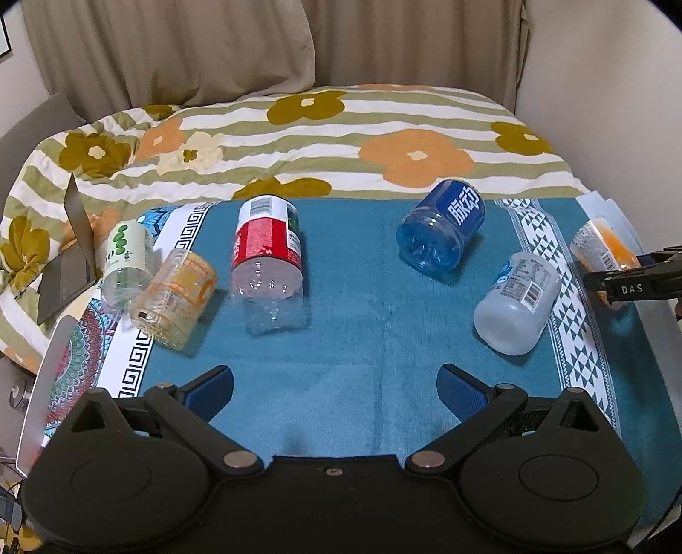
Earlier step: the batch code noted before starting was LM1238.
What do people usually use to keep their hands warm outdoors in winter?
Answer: Gloves or mittens
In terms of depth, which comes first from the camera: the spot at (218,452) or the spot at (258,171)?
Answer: The spot at (218,452)
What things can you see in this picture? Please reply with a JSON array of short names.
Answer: ["plastic bottles", "blue table covering", "striped floral bedding", "curtain", "black gripper jaws", "wall"]
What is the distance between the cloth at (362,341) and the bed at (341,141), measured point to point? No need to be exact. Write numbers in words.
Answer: Sixty-six centimetres
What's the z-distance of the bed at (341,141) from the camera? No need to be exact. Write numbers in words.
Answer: Seventy-six centimetres
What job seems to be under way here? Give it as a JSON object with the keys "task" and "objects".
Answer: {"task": "picking up or sorting bottles on a table", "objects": ["plastic bottles"]}
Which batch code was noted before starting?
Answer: LM1238
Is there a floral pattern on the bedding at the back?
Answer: Yes, the bedding has large flowers on it.
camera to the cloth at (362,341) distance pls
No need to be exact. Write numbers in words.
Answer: Twenty-six centimetres
